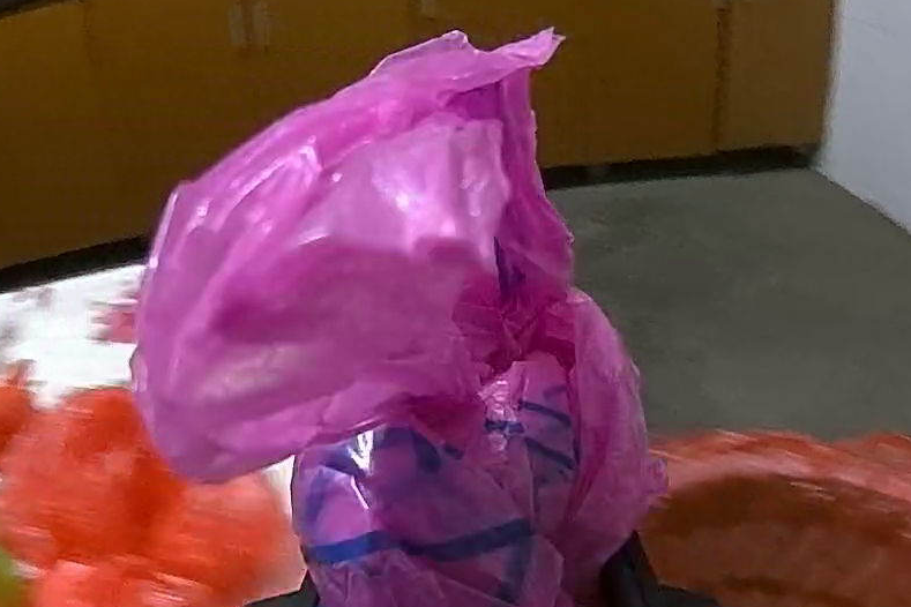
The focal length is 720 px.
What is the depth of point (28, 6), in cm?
124.7
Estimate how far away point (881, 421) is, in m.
1.035
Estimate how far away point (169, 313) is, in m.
0.089
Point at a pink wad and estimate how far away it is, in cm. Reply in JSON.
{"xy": [357, 299], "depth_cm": 8.1}
